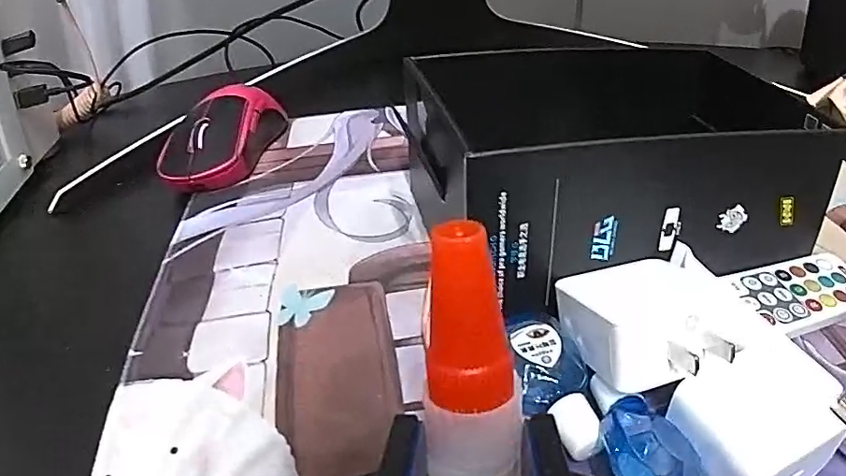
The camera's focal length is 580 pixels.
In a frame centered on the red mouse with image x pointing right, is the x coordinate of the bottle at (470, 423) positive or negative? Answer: positive
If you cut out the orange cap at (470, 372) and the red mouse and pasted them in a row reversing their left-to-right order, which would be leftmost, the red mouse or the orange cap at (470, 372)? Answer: the orange cap
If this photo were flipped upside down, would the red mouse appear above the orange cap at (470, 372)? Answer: no
